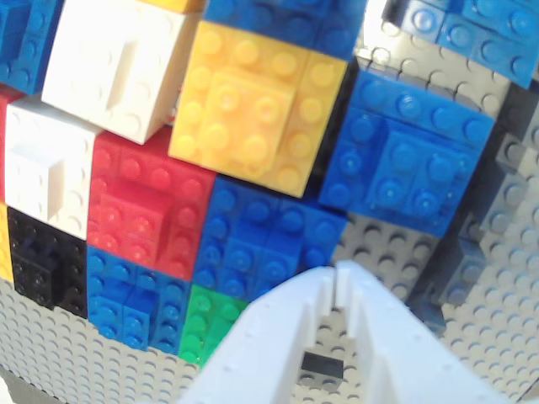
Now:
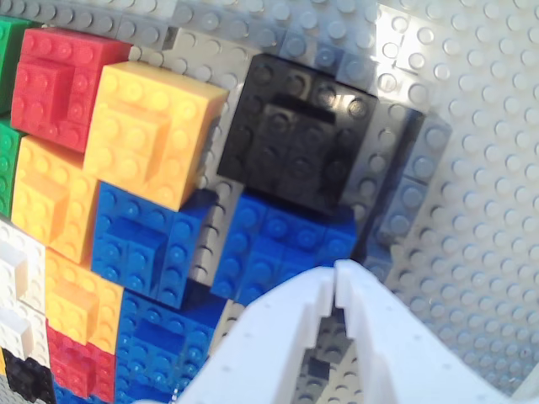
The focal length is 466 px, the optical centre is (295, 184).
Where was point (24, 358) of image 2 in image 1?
[46, 218]
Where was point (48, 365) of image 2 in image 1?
[83, 233]
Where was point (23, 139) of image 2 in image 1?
out of view
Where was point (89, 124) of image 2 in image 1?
out of view
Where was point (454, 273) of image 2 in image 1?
out of view
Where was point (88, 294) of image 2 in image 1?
[195, 56]
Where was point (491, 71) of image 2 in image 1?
out of view
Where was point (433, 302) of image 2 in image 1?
out of view
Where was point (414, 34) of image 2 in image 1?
out of view
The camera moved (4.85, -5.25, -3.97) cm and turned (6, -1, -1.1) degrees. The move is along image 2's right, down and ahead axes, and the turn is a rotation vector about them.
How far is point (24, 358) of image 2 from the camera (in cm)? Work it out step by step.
In image 1: (46, 218)
Lens distortion: too large to triangulate
Estimated depth ≈ 13.7 cm
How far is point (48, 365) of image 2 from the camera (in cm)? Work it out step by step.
In image 1: (83, 233)
Lens distortion: too large to triangulate
Estimated depth ≈ 15.0 cm
